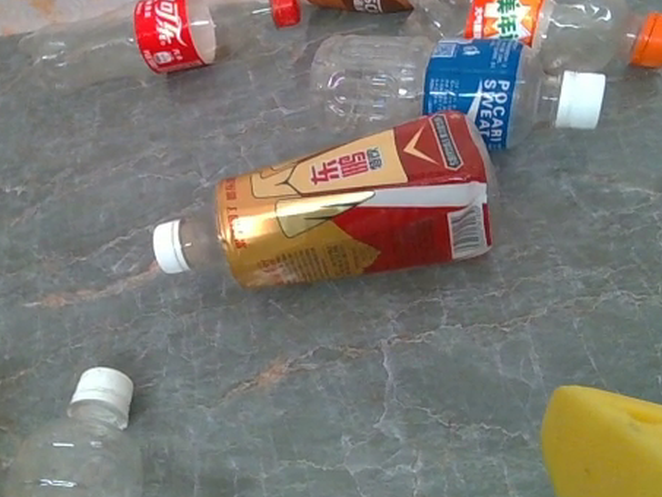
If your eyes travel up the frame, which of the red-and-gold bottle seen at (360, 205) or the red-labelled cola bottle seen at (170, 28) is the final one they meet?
The red-labelled cola bottle
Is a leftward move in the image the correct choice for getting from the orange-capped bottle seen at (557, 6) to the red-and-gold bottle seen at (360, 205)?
Yes
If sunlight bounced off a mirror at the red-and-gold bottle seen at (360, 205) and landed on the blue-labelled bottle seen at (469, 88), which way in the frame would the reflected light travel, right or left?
Right
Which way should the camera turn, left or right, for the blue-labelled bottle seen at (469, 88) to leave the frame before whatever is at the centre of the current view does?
Left
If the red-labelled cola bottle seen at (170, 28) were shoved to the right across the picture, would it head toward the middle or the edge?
The middle
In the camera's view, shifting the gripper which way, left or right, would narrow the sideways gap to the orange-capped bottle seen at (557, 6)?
Right
